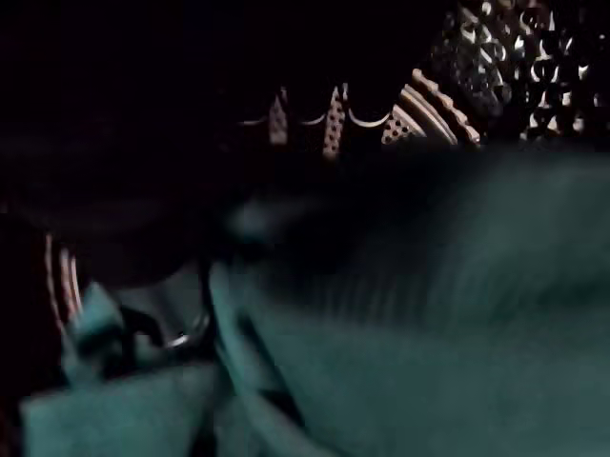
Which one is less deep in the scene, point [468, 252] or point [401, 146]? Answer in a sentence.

Point [468, 252] is in front.

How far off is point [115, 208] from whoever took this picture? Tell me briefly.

Estimated at 7.2 centimeters.

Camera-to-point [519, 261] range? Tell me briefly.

Close to 6.3 centimeters.

